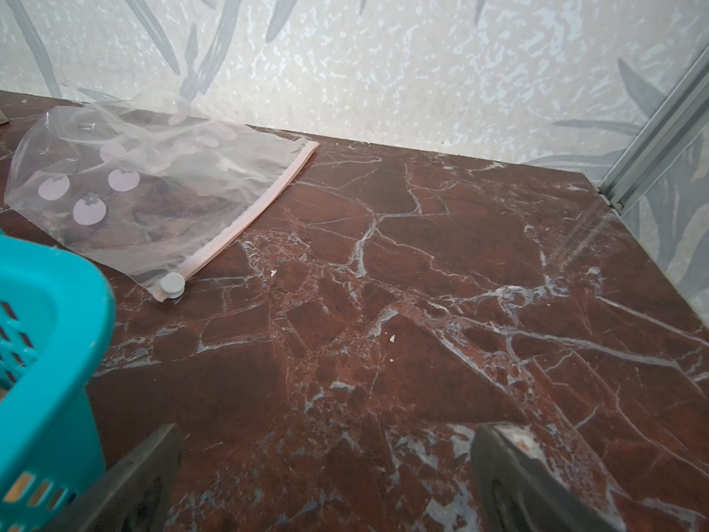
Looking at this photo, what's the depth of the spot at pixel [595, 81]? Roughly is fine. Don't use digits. Thirty-seven centimetres.
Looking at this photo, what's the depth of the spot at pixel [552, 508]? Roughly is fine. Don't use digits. Seven centimetres.
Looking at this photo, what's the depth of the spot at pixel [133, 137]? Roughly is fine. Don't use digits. Thirty-one centimetres.
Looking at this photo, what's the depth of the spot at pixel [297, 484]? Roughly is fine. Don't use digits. Fifteen centimetres.
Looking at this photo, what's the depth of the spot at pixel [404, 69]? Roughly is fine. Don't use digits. Thirty-eight centimetres.
